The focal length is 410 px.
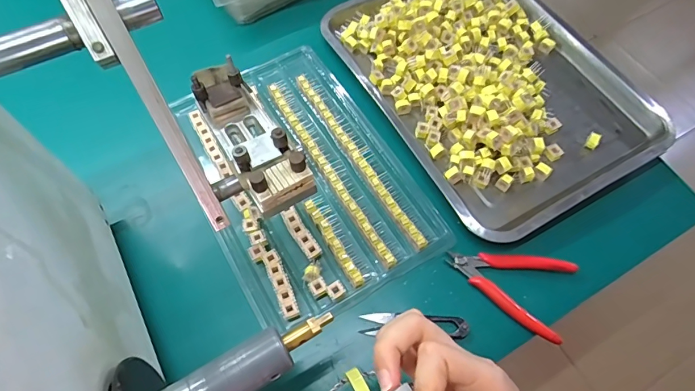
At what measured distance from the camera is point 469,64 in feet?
1.609

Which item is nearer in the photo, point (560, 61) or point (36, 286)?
point (36, 286)

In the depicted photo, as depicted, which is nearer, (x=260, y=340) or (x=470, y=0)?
(x=260, y=340)

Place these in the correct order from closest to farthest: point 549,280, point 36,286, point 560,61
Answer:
1. point 36,286
2. point 549,280
3. point 560,61

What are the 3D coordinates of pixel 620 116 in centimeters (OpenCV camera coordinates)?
(33.1, -9.5, 50.0)

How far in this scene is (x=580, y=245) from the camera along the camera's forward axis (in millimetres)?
435

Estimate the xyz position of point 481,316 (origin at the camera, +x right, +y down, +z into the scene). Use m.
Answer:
(0.130, 0.117, 0.401)

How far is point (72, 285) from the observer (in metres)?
0.268

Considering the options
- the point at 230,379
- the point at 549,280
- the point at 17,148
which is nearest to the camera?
the point at 230,379

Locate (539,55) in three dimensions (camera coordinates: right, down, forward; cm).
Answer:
(24.9, -18.2, 53.7)

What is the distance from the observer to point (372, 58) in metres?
0.543

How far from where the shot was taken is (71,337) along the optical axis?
238 millimetres

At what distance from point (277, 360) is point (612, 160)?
0.434m

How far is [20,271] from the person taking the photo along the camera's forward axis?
21.9 centimetres

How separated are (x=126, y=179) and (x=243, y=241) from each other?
166 mm

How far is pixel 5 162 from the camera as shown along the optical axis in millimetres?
266

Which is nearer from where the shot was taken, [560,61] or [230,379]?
[230,379]

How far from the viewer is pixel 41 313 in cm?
22.1

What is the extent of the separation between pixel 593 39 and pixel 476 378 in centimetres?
167.1

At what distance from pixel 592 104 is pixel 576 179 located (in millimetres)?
114

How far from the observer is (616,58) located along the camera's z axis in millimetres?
1667

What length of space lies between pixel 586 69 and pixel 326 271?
0.410 m

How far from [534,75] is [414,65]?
14.6 cm
